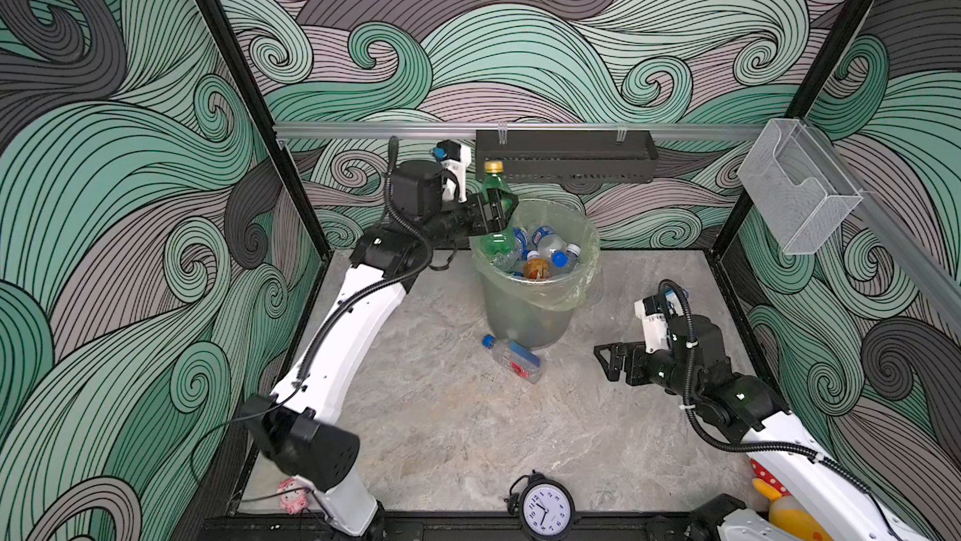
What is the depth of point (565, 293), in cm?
81.7
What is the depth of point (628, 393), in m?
0.942
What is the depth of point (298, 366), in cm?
45.3
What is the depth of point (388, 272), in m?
0.496
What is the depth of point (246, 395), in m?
0.911
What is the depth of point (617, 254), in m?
1.228
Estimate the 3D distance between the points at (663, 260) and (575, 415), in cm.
56.0
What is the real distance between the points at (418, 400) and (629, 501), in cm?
48.3
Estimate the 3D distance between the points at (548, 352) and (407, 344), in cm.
35.1
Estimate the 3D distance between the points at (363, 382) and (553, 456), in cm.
46.2
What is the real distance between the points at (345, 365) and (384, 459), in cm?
47.8
